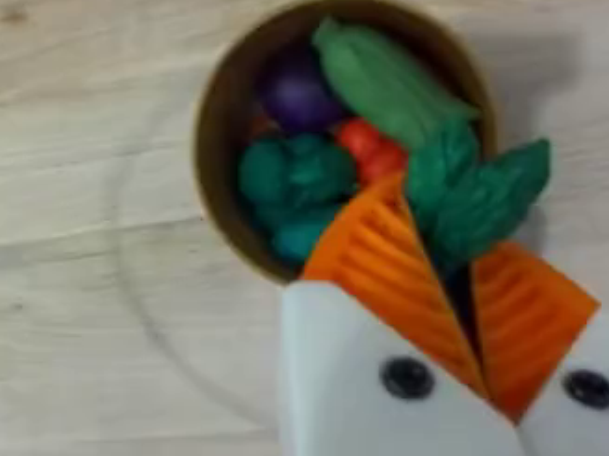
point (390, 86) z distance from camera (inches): 13.0
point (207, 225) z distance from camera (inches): 16.9
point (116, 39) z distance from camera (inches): 17.5
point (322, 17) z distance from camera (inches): 13.9
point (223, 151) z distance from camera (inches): 14.4
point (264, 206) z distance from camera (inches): 14.4
